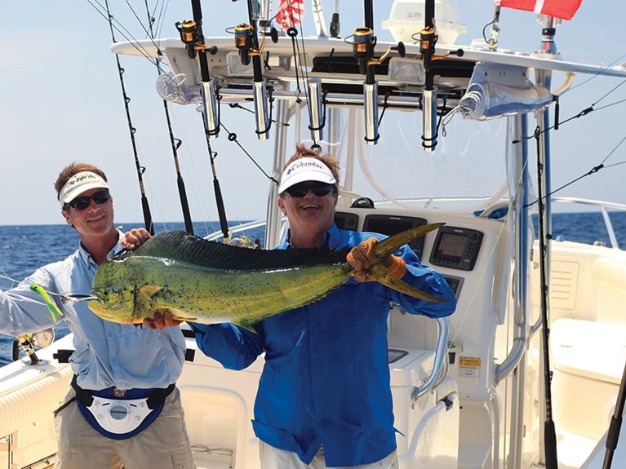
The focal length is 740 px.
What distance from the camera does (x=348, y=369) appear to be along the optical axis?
251 centimetres

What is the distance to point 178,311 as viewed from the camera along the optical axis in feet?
7.87

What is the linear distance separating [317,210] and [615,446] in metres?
1.73

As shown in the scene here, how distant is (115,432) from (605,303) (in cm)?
691

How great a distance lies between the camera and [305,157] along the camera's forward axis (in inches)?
103

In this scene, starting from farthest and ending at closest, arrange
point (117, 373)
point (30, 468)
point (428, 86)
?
point (30, 468), point (428, 86), point (117, 373)

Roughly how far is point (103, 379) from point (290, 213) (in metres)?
1.11

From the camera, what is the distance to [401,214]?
5.20 metres

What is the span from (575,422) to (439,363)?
376 centimetres

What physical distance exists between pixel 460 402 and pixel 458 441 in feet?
1.16

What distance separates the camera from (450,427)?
410 centimetres

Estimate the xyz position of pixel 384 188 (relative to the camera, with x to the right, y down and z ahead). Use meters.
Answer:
(0.55, -0.35, 5.76)

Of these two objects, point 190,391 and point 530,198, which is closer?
point 190,391

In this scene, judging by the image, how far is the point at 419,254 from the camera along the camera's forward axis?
17.1 feet

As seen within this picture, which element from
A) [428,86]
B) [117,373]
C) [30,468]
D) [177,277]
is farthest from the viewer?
[30,468]

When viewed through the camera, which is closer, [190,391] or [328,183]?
[328,183]

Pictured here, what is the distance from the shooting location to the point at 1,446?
4.48 metres

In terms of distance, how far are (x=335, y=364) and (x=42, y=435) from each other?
303 cm

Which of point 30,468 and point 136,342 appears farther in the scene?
point 30,468

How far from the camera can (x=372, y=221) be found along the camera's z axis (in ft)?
17.1

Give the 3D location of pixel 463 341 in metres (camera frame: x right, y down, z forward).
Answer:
(0.96, 0.68, 4.77)

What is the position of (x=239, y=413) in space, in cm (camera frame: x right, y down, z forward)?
(-40, 96, 400)

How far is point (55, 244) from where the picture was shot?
47.6 metres
